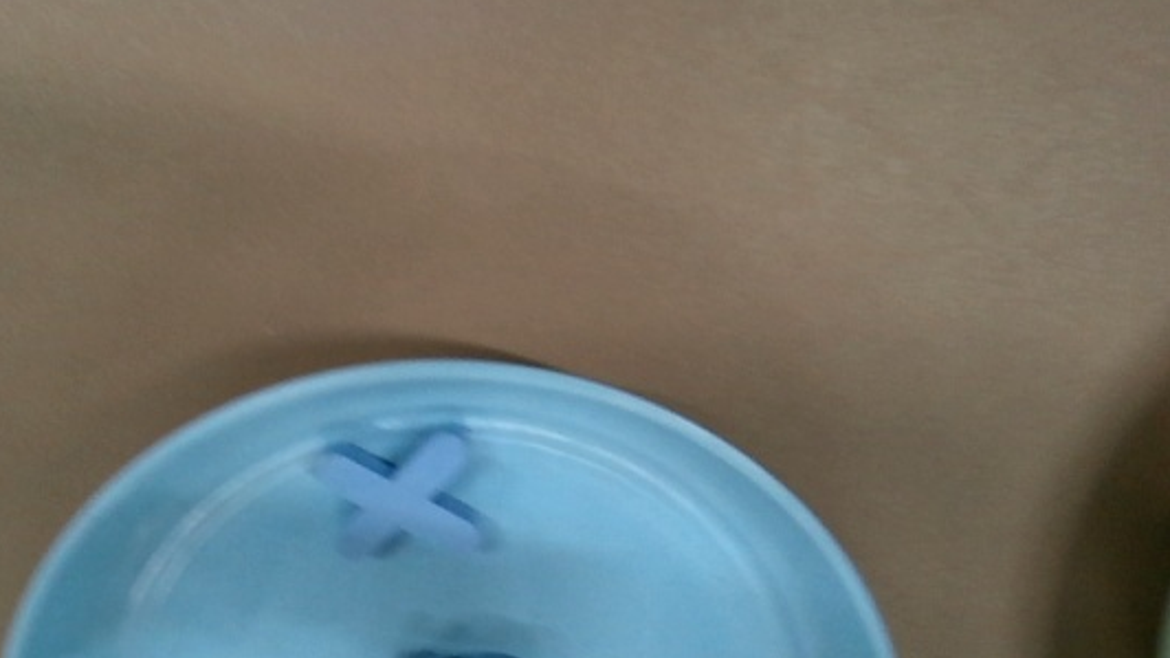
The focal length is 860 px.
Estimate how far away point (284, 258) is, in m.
0.178
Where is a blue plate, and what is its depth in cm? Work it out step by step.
Pixel: (599, 544)
Edges: (7, 650), (889, 650)
Size in the image = 889 - 7 = 882 px
True size ≈ 18.1 cm
Distance = focal length × true size / size in the image = 860 × 18.1 / 882 = 17.6 cm
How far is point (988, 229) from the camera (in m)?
0.176
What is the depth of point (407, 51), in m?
0.166
